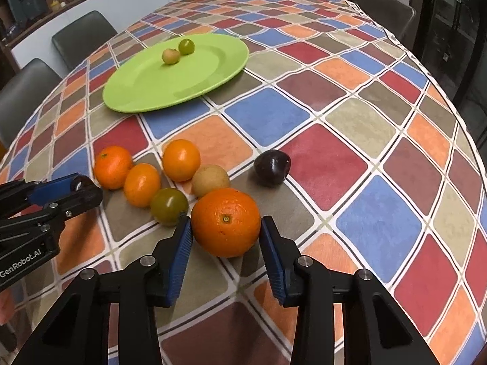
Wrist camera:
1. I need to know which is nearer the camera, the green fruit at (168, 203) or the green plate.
the green fruit
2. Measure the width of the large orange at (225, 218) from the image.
around 3.8 centimeters
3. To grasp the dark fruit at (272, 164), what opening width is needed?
around 2.6 centimeters
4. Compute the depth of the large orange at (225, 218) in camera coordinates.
around 10.7 centimeters
